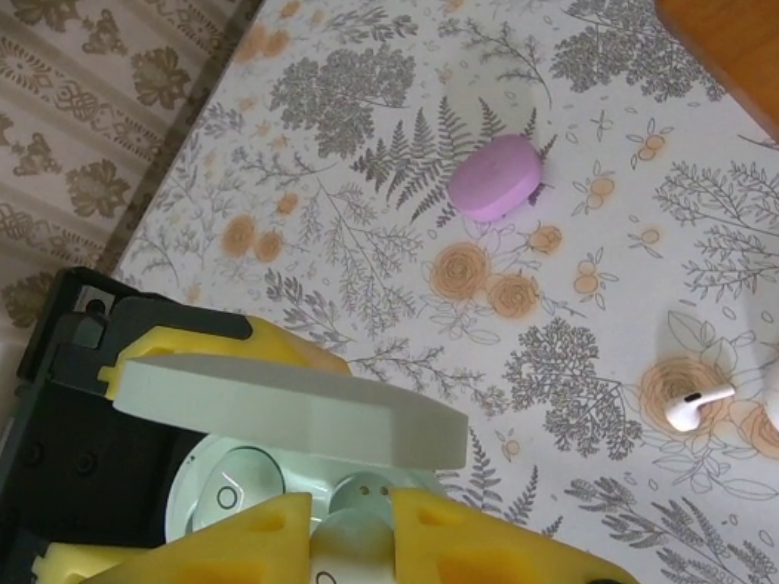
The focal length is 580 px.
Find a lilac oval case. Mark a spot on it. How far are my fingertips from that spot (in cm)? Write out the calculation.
Where the fingertips would meet: pixel (350, 519), depth ≈ 9.3 cm
Lilac oval case: pixel (495, 181), depth ≈ 35.5 cm
Forward = object depth − fingertip depth = 35.5 − 9.3 = 26.2 cm
Right of the fingertips ≈ 9.2 cm
Down from the fingertips ≈ -10.8 cm
Straight-line distance = √(forward² + right² + down²) = √(26.2² + 9.2² + (-10.8)²) = 29.8 cm
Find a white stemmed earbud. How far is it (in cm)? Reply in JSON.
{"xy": [681, 415], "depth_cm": 27.7}
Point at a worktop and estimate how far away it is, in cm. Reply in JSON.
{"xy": [576, 285], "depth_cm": 33.5}
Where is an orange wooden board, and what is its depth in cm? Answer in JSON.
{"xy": [747, 11], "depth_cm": 31.1}
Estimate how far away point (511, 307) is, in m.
0.353
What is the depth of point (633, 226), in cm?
32.7
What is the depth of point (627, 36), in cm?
36.4
